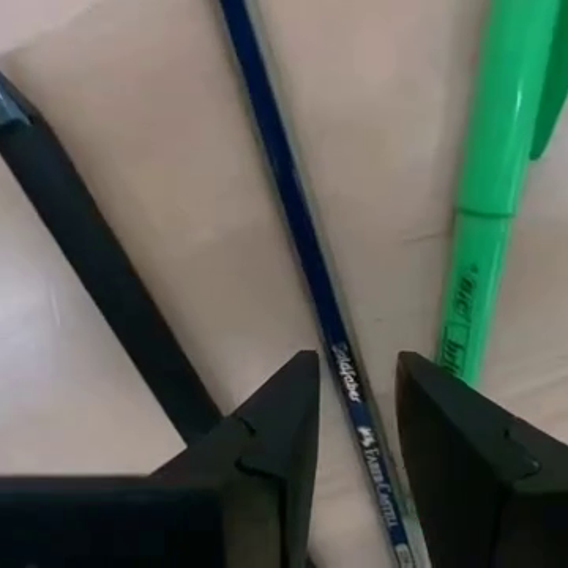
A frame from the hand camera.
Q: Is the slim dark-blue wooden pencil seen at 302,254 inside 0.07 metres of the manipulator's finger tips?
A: Yes
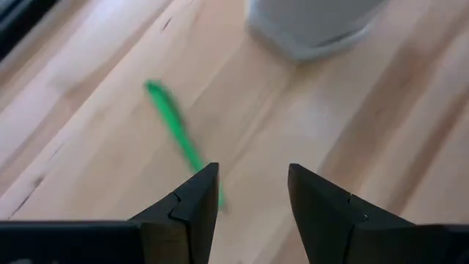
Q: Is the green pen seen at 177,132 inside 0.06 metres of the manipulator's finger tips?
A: No
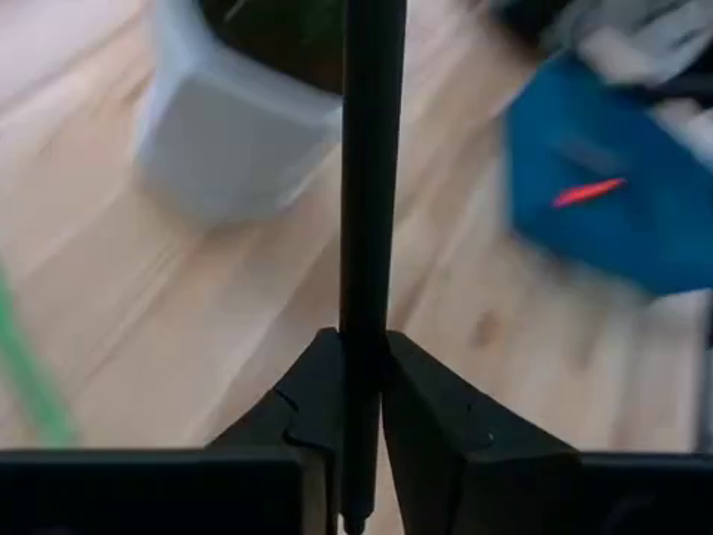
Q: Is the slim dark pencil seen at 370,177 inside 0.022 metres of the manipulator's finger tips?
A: No
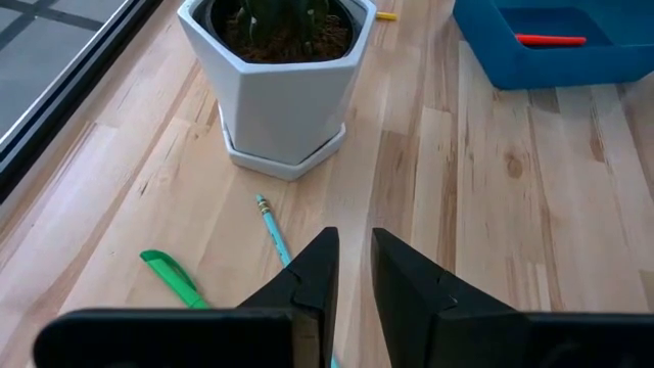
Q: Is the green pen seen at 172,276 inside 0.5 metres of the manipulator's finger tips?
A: Yes
